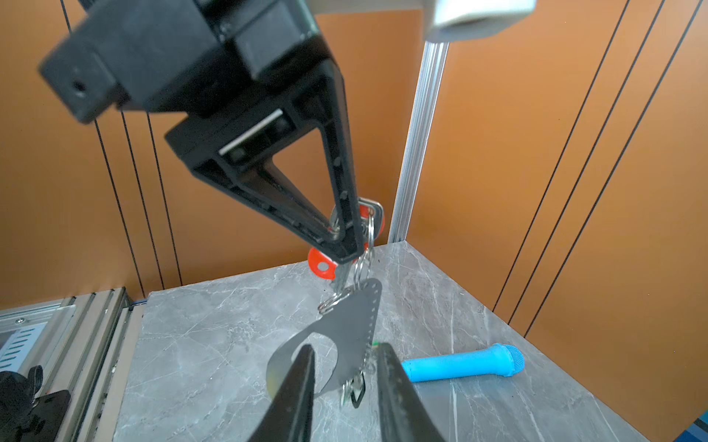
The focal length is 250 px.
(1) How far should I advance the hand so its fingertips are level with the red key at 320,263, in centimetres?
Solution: 5
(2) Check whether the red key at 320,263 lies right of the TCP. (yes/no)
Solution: No
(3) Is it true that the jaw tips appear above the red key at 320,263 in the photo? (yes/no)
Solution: No
